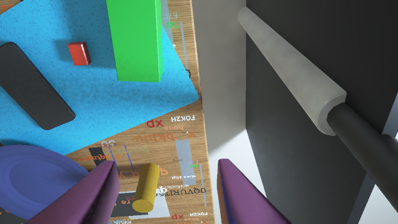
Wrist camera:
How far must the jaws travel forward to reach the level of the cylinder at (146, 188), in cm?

I'd say 23.5 cm.

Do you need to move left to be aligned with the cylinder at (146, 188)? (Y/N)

Y

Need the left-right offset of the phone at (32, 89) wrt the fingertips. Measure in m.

0.248 m left, roughly.

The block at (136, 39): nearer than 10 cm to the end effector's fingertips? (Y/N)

N

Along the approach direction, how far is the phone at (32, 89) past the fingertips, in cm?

Approximately 28.6 cm.

